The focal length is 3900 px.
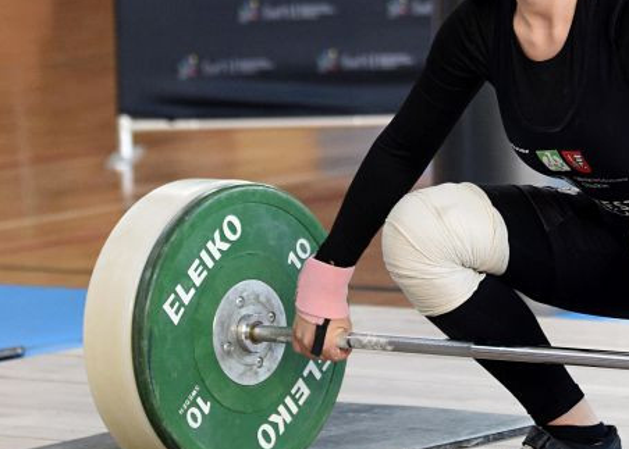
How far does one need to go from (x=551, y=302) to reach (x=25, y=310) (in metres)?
2.26

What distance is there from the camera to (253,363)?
483 centimetres

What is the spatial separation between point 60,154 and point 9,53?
3067 mm

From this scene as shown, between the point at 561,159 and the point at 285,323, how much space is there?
58 cm

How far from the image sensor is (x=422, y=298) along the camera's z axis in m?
4.58

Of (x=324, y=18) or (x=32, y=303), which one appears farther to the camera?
(x=324, y=18)

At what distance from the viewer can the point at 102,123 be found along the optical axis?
10119 millimetres

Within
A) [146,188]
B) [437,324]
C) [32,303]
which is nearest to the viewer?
[437,324]

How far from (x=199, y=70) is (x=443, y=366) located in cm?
284

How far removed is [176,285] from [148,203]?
135 mm

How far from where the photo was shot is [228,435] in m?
4.79

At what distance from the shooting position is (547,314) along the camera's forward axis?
6.52m

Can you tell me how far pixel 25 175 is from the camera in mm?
8964

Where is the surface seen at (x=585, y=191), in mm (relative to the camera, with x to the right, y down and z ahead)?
(319, -39, 4591)

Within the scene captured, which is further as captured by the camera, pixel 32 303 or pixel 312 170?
pixel 312 170

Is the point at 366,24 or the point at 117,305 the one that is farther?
the point at 366,24

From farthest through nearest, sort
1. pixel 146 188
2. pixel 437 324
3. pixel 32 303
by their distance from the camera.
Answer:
1. pixel 146 188
2. pixel 32 303
3. pixel 437 324

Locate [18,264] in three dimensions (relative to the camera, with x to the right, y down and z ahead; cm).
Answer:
(-56, 8, 744)

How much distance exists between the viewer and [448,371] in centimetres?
587

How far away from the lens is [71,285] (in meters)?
7.09

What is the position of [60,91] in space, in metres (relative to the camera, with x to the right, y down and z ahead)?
(-0.72, -0.38, 11.08)

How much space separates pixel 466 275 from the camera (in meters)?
4.57

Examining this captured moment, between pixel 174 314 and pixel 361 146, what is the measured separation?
4.62 metres
